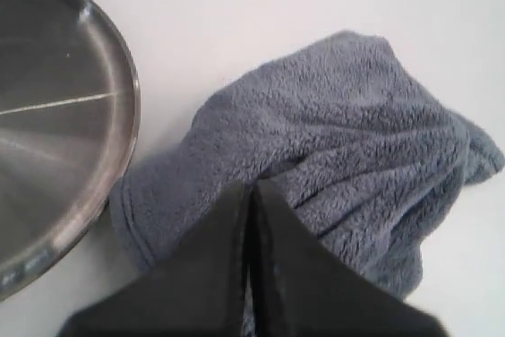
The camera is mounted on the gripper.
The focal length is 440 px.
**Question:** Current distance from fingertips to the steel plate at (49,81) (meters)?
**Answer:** around 0.260m

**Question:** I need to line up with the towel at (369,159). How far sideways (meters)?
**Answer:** right by 0.056m

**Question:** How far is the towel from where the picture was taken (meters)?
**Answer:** around 0.203m

